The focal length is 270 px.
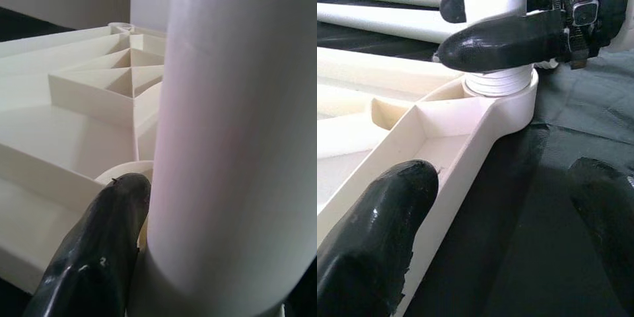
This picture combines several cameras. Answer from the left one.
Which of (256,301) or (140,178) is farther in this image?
(140,178)

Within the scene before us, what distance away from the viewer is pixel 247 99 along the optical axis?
4.6 centimetres

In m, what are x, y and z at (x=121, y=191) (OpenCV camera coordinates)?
(-0.010, 0.009, 0.075)

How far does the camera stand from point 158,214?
6.1 centimetres

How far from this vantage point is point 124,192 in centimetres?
7.4

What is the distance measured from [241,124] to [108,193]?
0.04 meters

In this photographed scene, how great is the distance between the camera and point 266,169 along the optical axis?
0.164ft

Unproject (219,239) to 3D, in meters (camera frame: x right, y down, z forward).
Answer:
(0.012, 0.016, 0.052)

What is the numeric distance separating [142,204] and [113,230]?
0.02 m

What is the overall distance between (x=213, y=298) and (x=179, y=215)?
0.02m

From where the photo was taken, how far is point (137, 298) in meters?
0.07

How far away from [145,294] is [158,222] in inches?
0.80

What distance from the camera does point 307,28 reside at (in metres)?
0.04

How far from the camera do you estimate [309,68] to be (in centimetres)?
4.2

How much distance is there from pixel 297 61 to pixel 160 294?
0.06m

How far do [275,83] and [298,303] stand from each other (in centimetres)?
5.0

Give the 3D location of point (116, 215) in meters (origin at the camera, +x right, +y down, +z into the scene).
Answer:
(-0.010, 0.014, 0.066)

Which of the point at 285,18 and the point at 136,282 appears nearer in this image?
the point at 285,18

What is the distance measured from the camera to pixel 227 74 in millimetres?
47

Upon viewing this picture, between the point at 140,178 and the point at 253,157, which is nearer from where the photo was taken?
the point at 253,157

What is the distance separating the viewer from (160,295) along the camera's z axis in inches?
2.48
